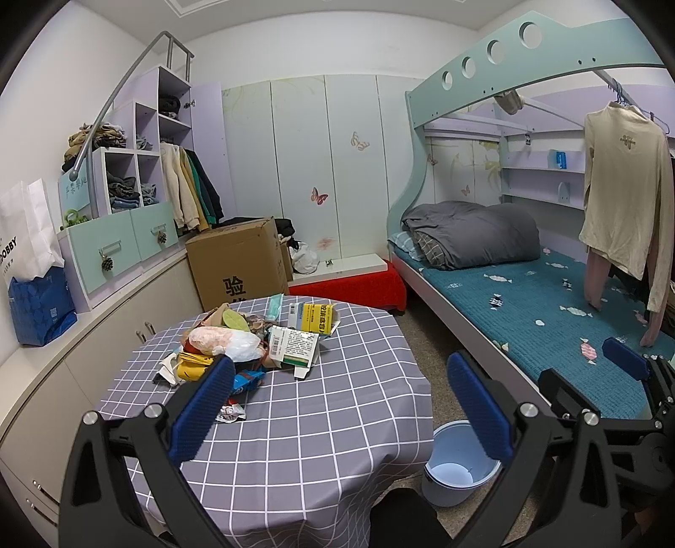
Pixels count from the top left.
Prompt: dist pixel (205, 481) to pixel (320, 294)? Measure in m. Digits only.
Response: 1.50

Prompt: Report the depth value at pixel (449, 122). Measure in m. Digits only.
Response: 1.65

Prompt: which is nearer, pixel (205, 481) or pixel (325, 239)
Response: pixel (205, 481)

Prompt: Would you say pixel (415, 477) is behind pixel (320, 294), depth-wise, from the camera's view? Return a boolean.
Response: false

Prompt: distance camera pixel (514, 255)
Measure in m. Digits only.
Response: 1.35

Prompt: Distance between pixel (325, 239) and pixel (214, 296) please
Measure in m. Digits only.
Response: 0.96

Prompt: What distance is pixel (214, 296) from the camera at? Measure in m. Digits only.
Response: 1.24

